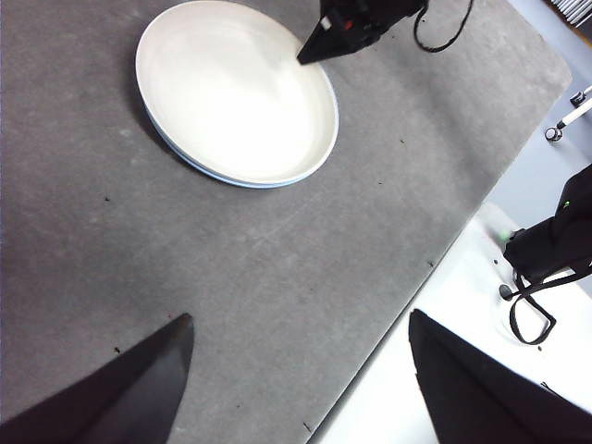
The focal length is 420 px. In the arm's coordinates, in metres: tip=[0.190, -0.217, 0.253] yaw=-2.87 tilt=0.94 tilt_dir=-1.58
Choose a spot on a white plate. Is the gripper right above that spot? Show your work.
White plate: at (233, 102)
Going straight down, the gripper lands at: (193, 413)
Offset right in the picture ≈ -0.001 m
Offset up in the picture ≈ 0.294 m
Picture right, in the arm's axes = (cos(yaw), sin(yaw)) = (cos(-2.87), sin(-2.87)) = (-0.963, -0.268)
Picture up, in the arm's axes = (-sin(yaw), cos(yaw)) = (0.268, -0.963)
Move = offset right × picture right + offset up × picture up = -0.001 × (-0.963, -0.268) + 0.294 × (0.268, -0.963) = (0.080, -0.283) m
Goal = tip + move = (0.190, -0.217) + (0.080, -0.283) = (0.270, -0.500) m
Length of the move = √(0.080² + (-0.283)²) = 0.294 m
Lined up (within 0.02 m)? 0.294 ≥ 0.02, so no
